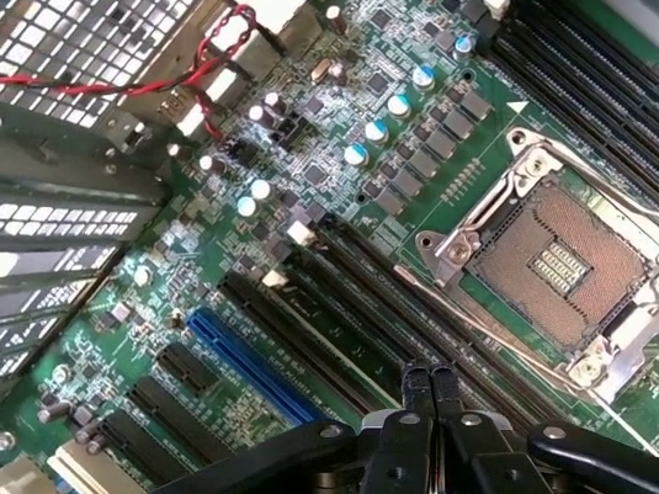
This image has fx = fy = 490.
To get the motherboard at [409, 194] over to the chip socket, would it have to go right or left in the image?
right
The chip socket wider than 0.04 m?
yep
